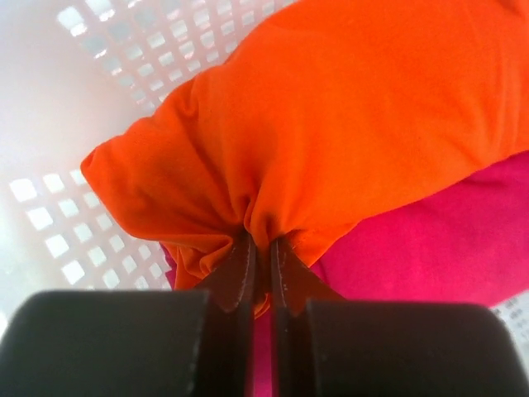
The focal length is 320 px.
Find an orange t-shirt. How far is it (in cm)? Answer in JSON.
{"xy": [348, 116], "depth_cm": 13.1}
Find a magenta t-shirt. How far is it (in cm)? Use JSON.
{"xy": [430, 240], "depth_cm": 18.3}
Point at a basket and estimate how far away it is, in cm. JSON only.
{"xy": [50, 217], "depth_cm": 19.6}
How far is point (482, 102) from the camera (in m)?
0.148
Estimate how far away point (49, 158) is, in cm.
19.1
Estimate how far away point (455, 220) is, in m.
0.189
